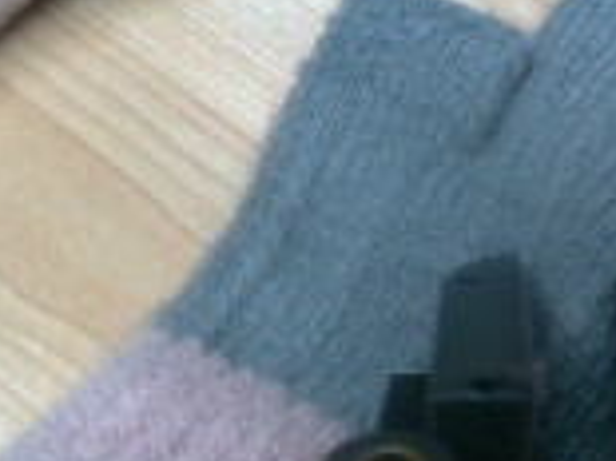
3D dist pixel (451, 252) to pixel (180, 315): 1.3 in
pixel (451, 252) depth value: 4.2 in
more distant: pixel (180, 315) or pixel (482, 343): pixel (180, 315)
camera depth of pixel (133, 137): 5.6 in
range pixel (490, 367) to pixel (482, 343): 0.2 in
nearest to cam (pixel (490, 367)|pixel (351, 367)): pixel (490, 367)
